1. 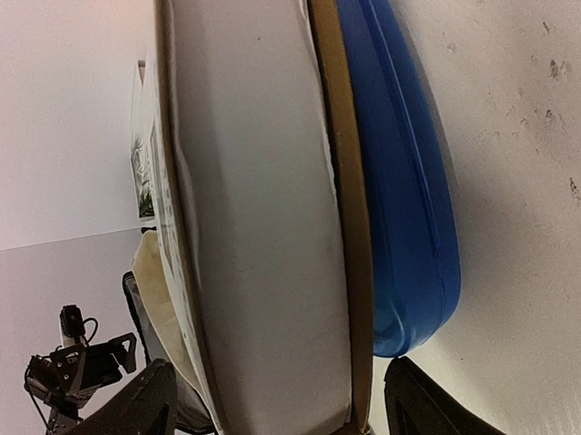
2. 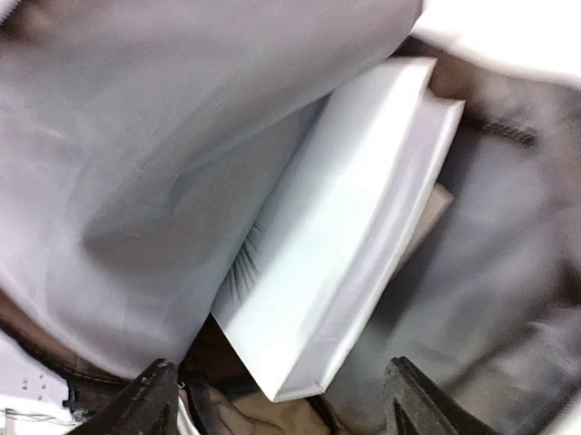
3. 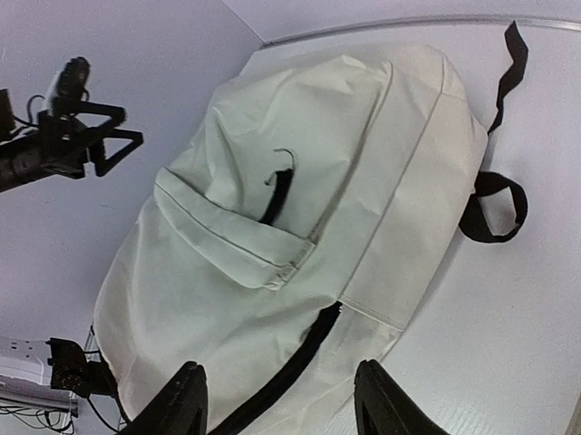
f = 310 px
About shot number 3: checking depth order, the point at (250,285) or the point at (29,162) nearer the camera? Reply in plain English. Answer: Between the point at (250,285) and the point at (29,162), the one closer to the camera is the point at (250,285).
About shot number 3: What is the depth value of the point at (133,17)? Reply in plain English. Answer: The image puts the point at (133,17) at a depth of 19 inches.
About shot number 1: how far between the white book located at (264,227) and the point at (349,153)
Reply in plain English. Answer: The white book located at (264,227) and the point at (349,153) are 1 inch apart.
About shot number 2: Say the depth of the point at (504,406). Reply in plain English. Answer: The point at (504,406) sits 5 inches from the camera.
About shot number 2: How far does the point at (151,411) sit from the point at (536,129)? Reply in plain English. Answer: The point at (151,411) lies at a distance from the point at (536,129) of about 10 inches.
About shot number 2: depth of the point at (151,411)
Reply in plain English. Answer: Measured from the camera, the point at (151,411) is 3 inches away.
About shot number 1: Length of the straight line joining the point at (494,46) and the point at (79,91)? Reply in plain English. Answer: The vector from the point at (494,46) to the point at (79,91) has a length of 24 inches.
